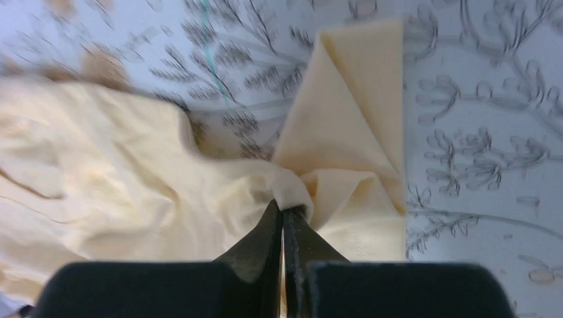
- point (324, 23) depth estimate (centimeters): 11.1
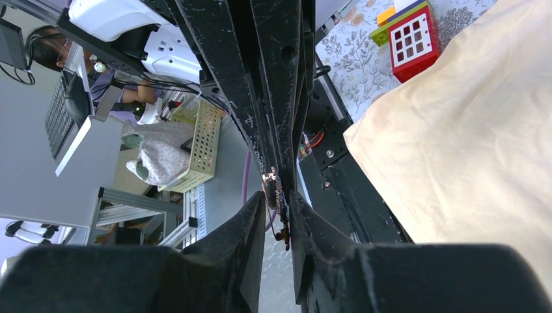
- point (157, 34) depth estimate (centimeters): 42.4
